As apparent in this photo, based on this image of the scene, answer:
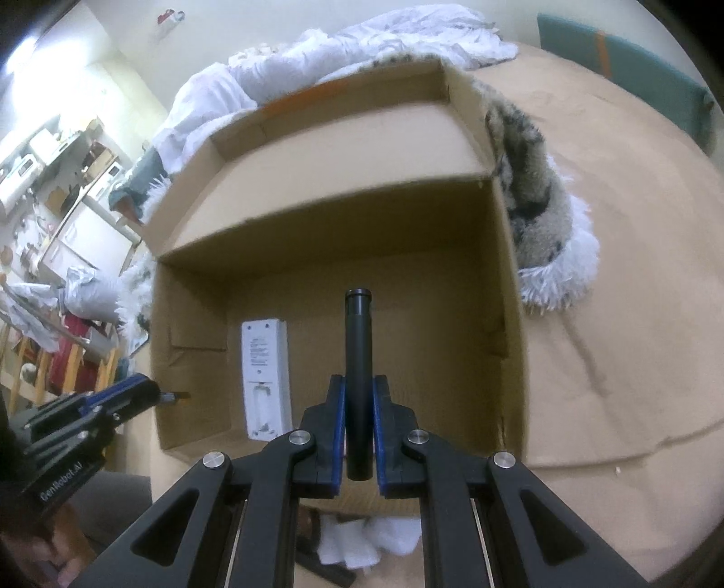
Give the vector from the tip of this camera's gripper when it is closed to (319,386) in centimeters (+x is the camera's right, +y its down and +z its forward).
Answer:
(-3.9, 3.0, 11.9)

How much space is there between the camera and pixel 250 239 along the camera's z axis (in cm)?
19.3

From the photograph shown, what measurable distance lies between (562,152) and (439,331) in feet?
1.24

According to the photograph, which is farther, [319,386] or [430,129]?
[319,386]

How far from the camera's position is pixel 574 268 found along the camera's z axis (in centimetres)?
19.4

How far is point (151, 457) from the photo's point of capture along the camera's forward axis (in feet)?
0.95

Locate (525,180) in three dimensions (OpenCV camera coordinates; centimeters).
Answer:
(16.9, -13.7, 22.6)

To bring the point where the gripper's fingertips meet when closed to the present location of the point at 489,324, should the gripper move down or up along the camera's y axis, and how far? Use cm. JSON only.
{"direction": "up", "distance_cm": 2.8}

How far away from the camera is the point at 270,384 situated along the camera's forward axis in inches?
9.72

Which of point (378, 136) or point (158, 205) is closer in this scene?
point (378, 136)

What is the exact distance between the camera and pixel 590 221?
203 mm

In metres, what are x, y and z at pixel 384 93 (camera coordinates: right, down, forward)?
(0.024, -0.227, 0.220)

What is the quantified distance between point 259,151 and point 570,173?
41.3cm

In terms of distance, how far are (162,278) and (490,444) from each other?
324 mm

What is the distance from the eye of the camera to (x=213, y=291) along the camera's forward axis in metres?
0.28

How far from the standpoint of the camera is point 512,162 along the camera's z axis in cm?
22.2

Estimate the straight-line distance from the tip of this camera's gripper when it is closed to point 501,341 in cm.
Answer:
9.7

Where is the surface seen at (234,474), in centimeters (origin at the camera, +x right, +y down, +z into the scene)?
(-3.5, 4.5, 6.2)

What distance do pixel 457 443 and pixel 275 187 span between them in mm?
247

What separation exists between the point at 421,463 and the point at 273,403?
0.21 m

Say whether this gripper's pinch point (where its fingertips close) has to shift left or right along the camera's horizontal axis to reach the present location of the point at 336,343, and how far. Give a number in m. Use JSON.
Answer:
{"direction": "left", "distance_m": 0.023}

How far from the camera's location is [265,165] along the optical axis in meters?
0.22

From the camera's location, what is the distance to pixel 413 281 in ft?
0.77

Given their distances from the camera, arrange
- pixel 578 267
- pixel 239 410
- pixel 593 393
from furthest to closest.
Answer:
pixel 239 410 → pixel 578 267 → pixel 593 393

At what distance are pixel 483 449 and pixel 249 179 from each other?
306 mm

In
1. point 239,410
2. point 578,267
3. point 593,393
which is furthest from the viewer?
point 239,410
